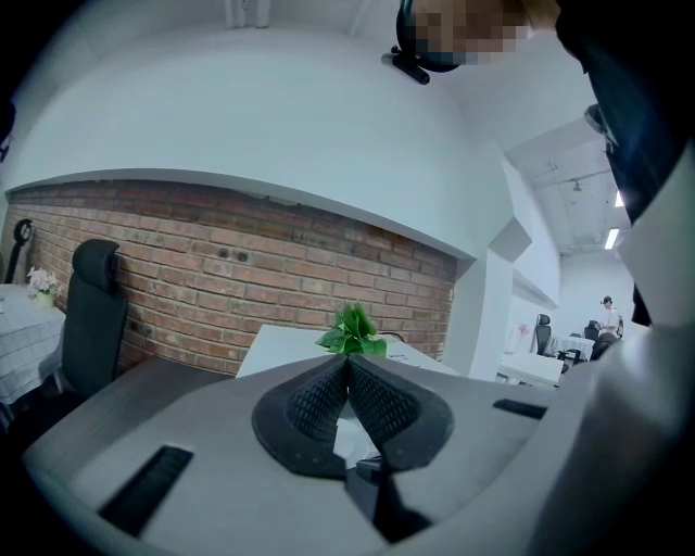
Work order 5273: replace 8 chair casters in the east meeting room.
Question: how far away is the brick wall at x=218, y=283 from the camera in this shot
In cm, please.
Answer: 47.7 cm

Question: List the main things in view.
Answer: Gripper, green plant, white tables, dark chairs, brick wall, people

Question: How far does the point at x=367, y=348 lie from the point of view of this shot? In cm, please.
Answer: 30.1 cm

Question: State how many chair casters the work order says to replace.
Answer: The work order says to replace 8 chair casters.

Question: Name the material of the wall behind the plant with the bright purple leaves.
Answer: The plant's leaves are green, not purple, and the wall behind it is brick.

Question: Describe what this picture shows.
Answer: A wide-angle view from a gripper shows an office-like room with a brick wall, a leafy plant by a white table, dark chairs, and people at the top and in the background.

